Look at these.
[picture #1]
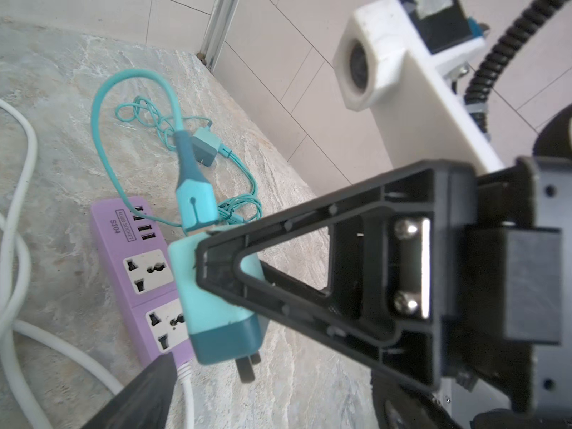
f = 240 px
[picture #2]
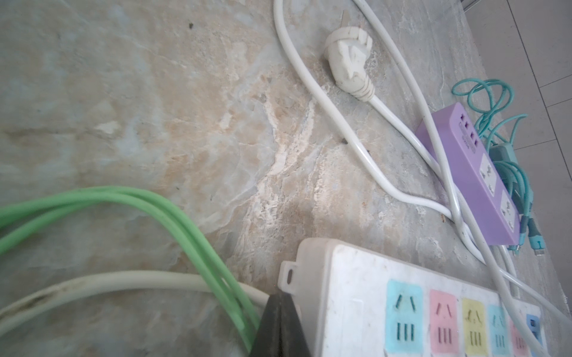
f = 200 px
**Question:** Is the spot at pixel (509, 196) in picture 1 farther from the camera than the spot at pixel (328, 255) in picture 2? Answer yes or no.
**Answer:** no

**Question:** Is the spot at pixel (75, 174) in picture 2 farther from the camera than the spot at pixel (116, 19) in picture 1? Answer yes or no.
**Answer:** no

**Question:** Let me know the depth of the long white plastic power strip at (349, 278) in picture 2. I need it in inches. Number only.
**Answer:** 3.8

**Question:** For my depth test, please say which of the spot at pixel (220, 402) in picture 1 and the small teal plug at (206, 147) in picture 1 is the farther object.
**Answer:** small teal plug at (206, 147) in picture 1

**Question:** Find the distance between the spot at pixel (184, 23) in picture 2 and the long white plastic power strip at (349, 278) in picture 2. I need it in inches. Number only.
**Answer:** 6.2

